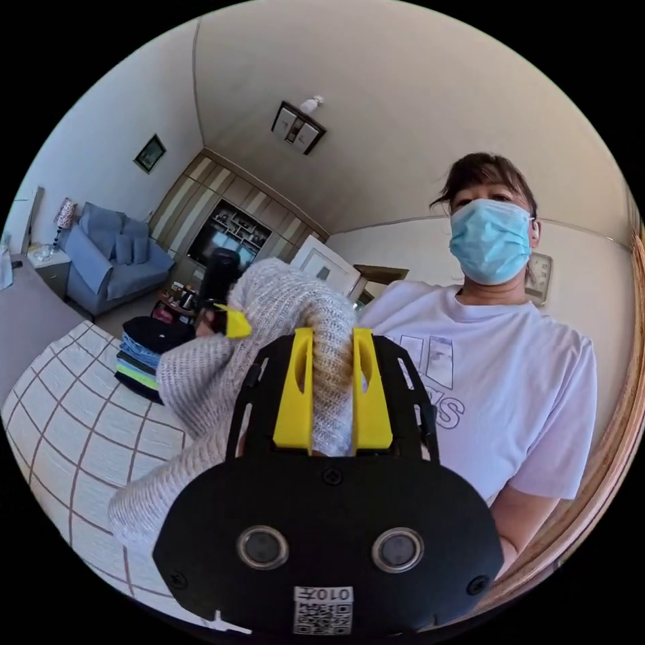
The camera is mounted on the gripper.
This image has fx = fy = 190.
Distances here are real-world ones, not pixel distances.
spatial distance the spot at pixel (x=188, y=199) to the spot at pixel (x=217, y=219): 2.6 feet
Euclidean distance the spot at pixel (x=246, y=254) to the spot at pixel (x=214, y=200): 4.5 feet
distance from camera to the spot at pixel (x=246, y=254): 12.6 feet
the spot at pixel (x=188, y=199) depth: 9.1 feet
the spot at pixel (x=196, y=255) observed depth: 10.7 feet
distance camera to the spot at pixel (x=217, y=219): 10.9 feet
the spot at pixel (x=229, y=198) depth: 10.4 feet
